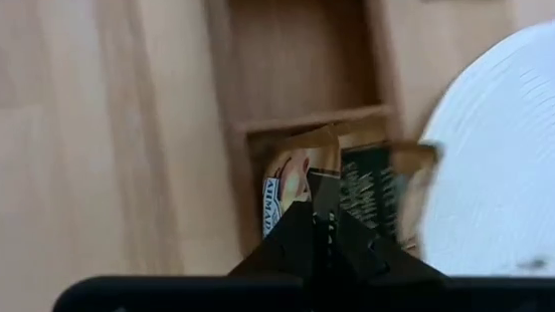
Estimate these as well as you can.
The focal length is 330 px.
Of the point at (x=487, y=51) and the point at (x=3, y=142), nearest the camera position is the point at (x=3, y=142).
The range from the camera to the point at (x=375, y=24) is 7.8 inches.
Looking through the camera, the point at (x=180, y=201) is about 6.9 inches away.
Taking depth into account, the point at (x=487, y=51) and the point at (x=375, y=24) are 3.3 inches apart.
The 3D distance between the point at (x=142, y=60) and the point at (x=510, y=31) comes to 9.5 inches.
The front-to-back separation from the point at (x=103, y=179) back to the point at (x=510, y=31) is 2.1 inches.
